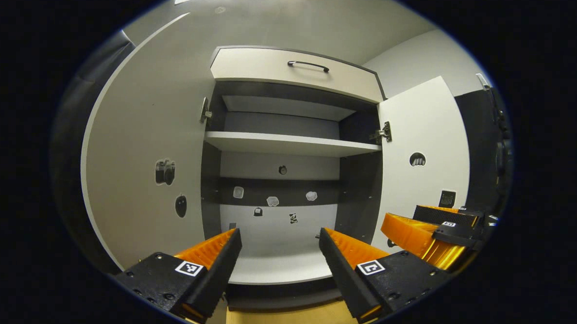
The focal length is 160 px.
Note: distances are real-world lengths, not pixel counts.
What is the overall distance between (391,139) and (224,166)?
1.841ft

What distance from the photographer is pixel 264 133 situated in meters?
0.59

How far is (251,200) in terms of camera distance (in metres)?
0.56

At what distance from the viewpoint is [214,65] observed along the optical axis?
0.30 meters

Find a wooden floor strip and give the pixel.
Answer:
[285, 322]

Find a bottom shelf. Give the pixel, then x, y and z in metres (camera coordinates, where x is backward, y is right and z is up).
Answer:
(280,267), at (-0.413, -0.021, -0.407)

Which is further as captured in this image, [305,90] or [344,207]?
[344,207]

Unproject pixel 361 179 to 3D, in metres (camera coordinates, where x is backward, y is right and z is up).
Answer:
(-0.489, 0.249, -0.068)

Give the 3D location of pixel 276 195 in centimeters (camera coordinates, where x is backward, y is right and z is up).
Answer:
(-57.5, -4.6, -14.5)

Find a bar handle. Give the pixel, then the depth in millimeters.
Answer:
(309, 65), 359 millimeters

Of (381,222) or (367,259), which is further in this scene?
(381,222)

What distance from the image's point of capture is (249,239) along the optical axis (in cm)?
54.2

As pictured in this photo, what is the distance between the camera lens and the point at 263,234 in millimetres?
555

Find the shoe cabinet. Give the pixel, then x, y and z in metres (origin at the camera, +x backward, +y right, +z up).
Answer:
(285, 143), at (-0.372, -0.007, 0.051)

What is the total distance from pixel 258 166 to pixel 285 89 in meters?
0.32

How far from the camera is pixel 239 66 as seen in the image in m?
0.32

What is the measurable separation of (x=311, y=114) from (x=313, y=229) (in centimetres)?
53.5

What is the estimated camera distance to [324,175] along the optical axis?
614mm

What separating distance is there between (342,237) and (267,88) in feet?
1.33

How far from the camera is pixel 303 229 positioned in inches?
23.07

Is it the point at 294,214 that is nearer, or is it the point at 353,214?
the point at 353,214
